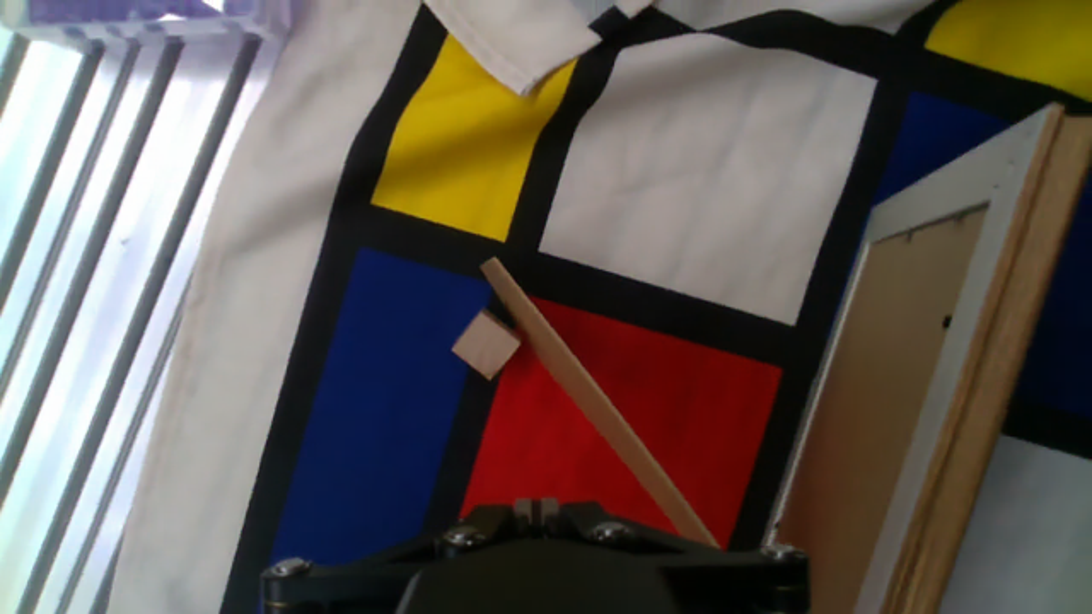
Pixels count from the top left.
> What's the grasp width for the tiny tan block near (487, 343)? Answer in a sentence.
From the image, the width of the tiny tan block near (487, 343) is estimated at 2.8 cm.
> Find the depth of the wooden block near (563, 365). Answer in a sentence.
The picture puts the wooden block near (563, 365) at a depth of 41.5 cm.
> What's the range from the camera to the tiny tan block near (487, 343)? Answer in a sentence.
The z-distance from the camera to the tiny tan block near (487, 343) is 43.8 cm.
